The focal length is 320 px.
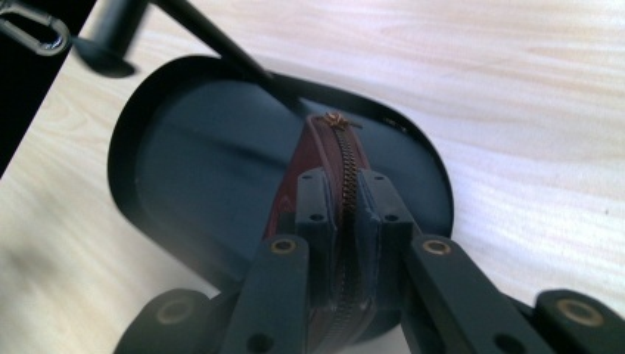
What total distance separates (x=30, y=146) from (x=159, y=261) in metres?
0.283

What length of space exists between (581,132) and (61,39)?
1.028ft

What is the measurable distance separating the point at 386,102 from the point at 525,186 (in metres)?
0.100

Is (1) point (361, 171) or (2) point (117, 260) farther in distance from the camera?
(2) point (117, 260)

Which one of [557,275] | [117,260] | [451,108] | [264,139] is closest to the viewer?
[557,275]

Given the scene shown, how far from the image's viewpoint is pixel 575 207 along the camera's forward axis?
16.9cm

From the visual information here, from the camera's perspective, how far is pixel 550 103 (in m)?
0.185

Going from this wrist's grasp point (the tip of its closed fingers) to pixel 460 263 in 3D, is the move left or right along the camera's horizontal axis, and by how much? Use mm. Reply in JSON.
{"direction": "right", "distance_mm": 22}

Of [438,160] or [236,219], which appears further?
[236,219]

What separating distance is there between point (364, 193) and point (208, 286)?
193mm

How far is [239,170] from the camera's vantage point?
0.259m

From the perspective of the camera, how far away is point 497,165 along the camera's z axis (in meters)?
0.188

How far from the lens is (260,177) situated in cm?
24.9

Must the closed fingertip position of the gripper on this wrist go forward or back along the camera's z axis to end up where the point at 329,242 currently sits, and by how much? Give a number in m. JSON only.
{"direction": "back", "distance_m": 0.032}

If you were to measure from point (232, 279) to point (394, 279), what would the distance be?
7.17 inches

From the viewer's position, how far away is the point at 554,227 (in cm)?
17.0

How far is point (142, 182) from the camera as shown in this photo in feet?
0.992

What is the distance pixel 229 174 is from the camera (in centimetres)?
26.2

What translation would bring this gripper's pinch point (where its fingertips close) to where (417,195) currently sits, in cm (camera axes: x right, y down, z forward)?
(5.7, 0.5, 8.6)

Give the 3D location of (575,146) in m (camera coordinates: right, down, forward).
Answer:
(0.145, -0.016, 0.175)

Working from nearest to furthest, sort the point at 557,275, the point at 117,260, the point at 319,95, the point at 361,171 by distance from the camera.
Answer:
the point at 361,171
the point at 557,275
the point at 319,95
the point at 117,260

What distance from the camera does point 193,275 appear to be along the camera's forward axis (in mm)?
254

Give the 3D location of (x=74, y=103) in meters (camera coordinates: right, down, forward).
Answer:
(-0.287, -0.088, 0.384)

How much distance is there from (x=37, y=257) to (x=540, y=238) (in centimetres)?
45.3

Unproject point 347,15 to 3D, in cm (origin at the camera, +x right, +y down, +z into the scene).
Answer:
(2.8, -13.0, 25.7)

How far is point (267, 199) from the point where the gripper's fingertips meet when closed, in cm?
13.6
